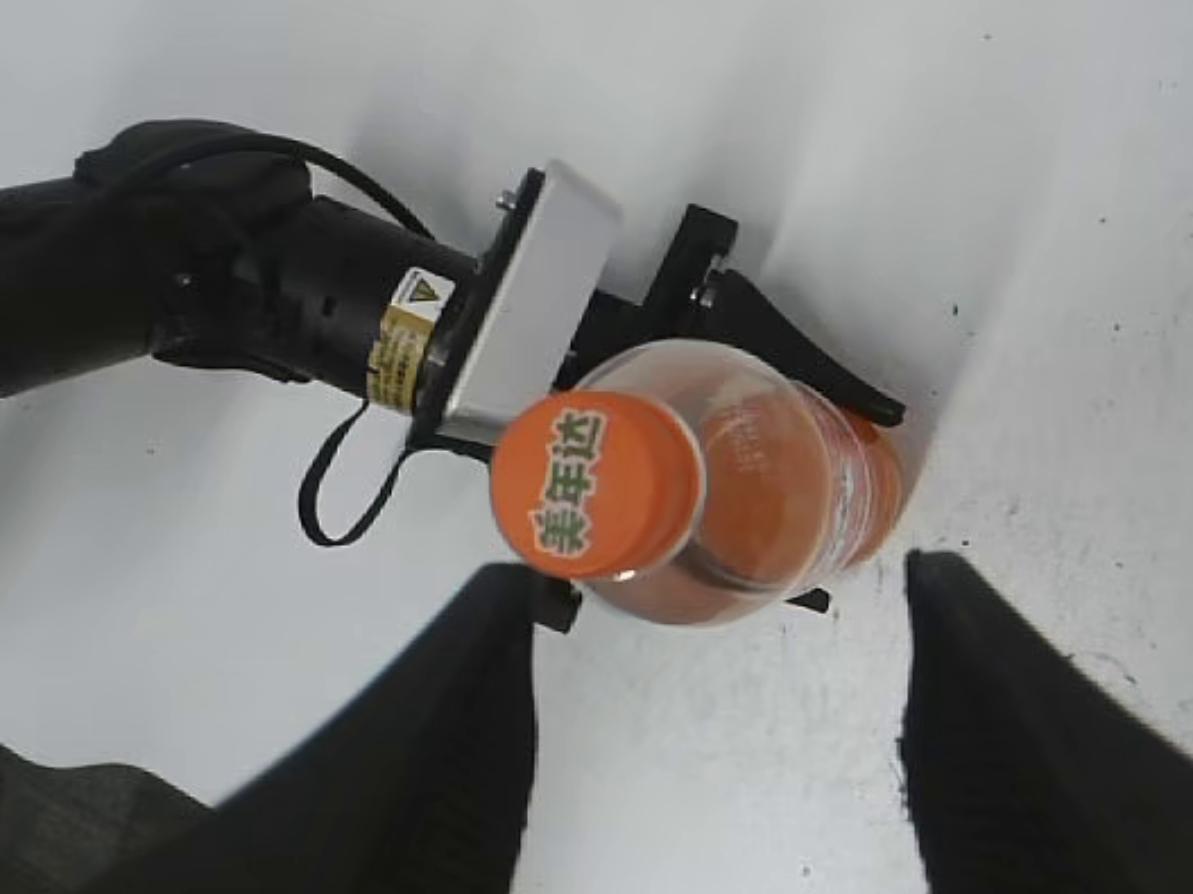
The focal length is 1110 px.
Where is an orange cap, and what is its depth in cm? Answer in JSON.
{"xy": [596, 469], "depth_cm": 16.3}
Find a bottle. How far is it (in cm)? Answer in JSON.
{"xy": [691, 485], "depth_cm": 17.5}
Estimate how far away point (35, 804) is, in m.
1.462
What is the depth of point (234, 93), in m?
0.471
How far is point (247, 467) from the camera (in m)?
0.461
